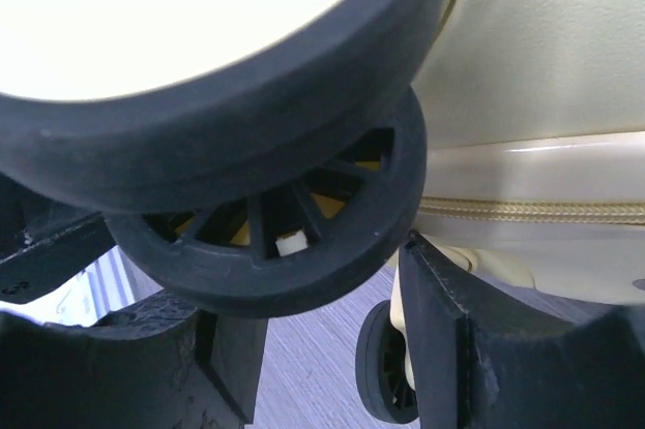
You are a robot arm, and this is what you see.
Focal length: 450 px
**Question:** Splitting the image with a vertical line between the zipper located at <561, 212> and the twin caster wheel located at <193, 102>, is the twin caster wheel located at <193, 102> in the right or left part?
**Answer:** Left

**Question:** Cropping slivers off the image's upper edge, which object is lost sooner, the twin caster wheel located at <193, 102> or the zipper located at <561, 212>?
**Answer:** The twin caster wheel

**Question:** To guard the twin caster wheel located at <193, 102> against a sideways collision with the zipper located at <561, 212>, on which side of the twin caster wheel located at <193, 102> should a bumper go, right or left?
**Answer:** Right

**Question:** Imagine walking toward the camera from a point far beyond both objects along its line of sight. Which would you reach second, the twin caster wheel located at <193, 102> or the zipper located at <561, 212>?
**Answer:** The twin caster wheel

